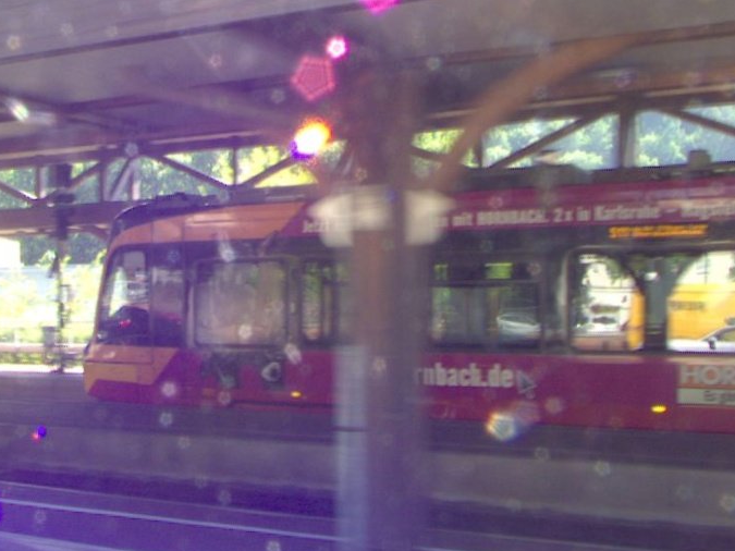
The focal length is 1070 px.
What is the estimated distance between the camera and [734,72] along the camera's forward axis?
7581 millimetres

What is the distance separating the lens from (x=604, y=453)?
39.0 ft

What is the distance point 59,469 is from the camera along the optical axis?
12593 mm

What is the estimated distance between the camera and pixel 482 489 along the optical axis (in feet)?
38.7

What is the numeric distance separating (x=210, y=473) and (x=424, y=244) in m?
6.88

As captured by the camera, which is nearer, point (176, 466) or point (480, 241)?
point (176, 466)

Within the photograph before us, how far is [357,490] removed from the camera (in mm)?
12178

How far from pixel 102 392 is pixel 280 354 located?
11.0ft

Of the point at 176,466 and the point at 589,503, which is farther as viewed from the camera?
the point at 176,466

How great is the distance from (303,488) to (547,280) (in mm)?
4130

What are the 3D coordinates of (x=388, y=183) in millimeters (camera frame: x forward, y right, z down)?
(6741, 101, -541)

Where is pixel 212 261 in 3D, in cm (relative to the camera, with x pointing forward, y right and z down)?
(1600, -232, -19)

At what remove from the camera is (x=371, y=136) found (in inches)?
255

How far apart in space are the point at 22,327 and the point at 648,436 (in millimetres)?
17878

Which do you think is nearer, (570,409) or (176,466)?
(176,466)

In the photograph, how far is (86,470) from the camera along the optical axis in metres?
13.2

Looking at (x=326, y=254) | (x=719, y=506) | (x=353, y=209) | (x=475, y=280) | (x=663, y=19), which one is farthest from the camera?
(x=475, y=280)

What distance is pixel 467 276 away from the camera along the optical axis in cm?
1679

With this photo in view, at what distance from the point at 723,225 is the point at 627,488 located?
12.4ft

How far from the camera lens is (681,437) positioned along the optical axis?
42.4 ft

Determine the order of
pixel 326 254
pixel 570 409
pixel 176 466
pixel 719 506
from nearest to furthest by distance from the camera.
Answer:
pixel 719 506 → pixel 176 466 → pixel 570 409 → pixel 326 254

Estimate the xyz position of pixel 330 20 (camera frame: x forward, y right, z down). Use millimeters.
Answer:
(5477, -200, -1232)

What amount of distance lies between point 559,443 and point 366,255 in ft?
20.7
